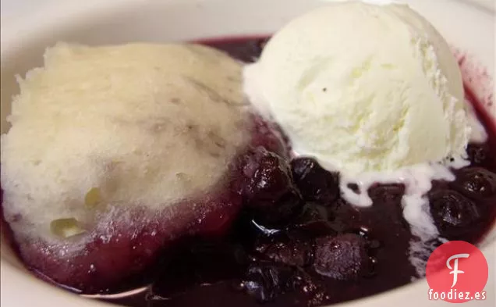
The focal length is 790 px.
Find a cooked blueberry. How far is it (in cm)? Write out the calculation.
Position in the image: (452, 212)
Edges: (429, 194), (469, 226)
Size in the image = √((469 - 429)² + (226 - 194)²) = 51 px
Actual size ≈ 1.2 cm
Depth = focal length × actual size / size in the image = 790 × 1.2 / 51 = 18.6 cm
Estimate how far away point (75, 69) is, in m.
0.20
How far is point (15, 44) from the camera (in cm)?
22.2
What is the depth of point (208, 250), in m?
0.18
